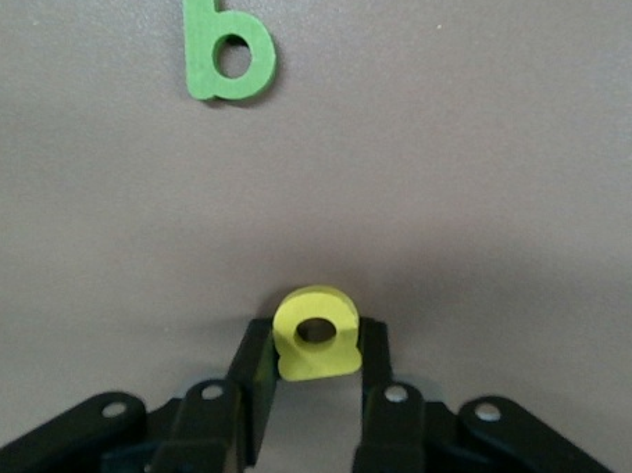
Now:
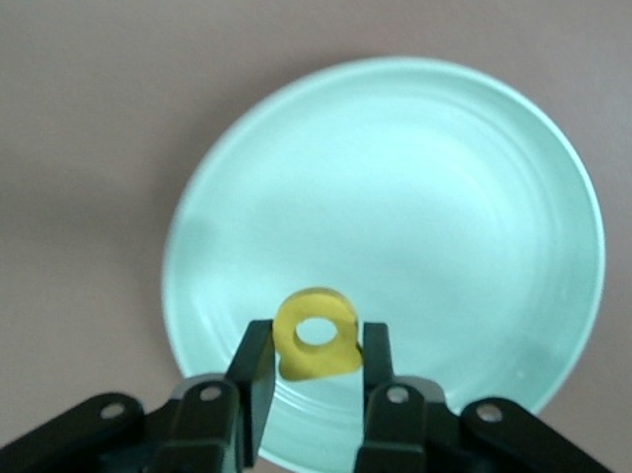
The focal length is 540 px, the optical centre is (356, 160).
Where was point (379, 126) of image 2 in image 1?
out of view
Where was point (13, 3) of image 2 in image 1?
[625, 38]
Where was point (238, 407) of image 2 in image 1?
on the gripper
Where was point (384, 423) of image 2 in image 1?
on the gripper
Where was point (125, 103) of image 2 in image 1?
out of view
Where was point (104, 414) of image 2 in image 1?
on the gripper
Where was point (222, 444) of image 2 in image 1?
on the gripper
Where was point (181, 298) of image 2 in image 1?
out of view
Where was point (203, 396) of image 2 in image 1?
on the gripper
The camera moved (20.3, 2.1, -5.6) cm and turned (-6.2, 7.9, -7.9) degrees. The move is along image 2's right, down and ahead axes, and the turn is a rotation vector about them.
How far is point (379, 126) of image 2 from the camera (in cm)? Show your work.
Match in image 1: out of view, so can't triangulate
Depth ≈ 24.2 cm
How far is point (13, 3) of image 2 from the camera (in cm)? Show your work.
Match in image 1: (625, 38)
Lens distortion: small
Corrected for the turn = (625, 38) rotated by (6.2, -7.9, 7.9) degrees = (561, 17)
Shift in x = 561 − 13 = 548 px
Pixels from centre = 561 − 356 = 205 px
Depth = (focal length × move right − pixels from centre × move ahead) / shift = (540 × 20.3 − 205 × (-5.6)) / 548 = (10962 − (-1148)) / 548 = 12110 / 548 = 22.1 cm
